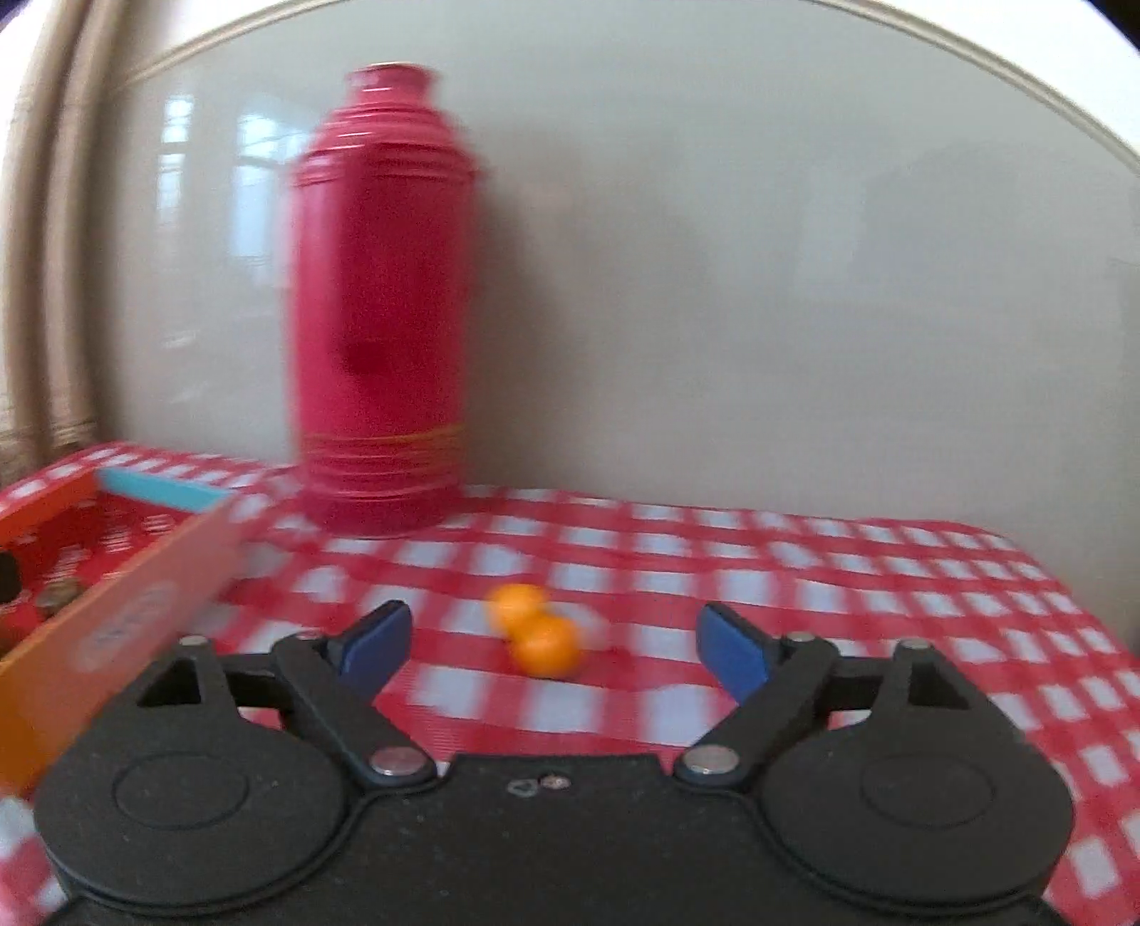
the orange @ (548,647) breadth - 3 centimetres
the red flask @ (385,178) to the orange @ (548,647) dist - 29 centimetres
